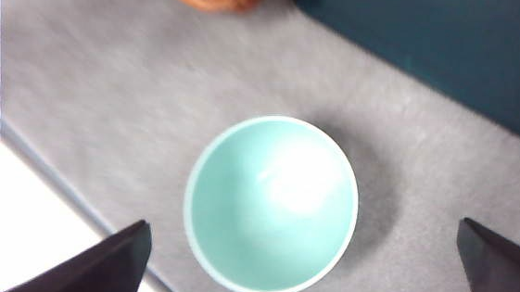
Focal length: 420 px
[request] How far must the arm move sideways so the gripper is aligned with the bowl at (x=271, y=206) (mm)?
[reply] Left by 27 mm
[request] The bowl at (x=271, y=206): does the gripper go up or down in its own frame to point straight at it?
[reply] Down
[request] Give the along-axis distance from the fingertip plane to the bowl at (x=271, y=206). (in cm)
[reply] 18.1 cm
